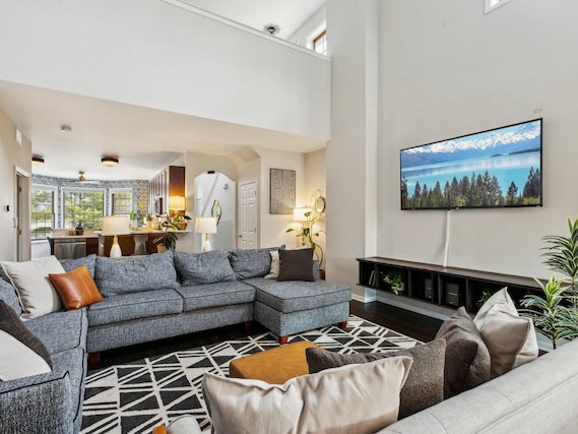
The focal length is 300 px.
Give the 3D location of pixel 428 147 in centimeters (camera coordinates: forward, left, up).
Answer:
(391, -175, 87)

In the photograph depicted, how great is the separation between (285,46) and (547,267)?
4.23 m

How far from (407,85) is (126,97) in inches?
141

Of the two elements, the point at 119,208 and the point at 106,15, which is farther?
the point at 119,208

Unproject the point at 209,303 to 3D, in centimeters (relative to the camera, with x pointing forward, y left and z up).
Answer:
(294, 78, -84)

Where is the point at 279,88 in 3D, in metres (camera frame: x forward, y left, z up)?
(4.54, 0.14, 1.91)

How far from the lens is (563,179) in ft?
9.44

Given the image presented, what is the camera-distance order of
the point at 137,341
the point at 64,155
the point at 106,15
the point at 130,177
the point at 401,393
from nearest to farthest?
the point at 401,393 < the point at 137,341 < the point at 106,15 < the point at 64,155 < the point at 130,177

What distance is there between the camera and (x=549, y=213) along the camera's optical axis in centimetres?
296

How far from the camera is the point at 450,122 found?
3.73m

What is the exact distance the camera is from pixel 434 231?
390 cm

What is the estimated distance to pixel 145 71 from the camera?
351 cm

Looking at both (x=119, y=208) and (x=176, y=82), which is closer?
(x=176, y=82)

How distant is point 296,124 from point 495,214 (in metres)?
2.88

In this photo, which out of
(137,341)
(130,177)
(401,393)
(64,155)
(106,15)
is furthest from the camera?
(130,177)

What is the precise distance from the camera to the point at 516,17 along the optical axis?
3179mm

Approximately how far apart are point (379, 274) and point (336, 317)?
3.88 feet

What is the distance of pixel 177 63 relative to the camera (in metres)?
3.71

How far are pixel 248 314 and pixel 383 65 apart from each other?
394 cm

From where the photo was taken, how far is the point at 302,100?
15.7 feet

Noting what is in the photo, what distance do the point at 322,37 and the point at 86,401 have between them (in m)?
6.62

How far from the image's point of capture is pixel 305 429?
68 centimetres

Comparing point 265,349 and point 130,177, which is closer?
point 265,349
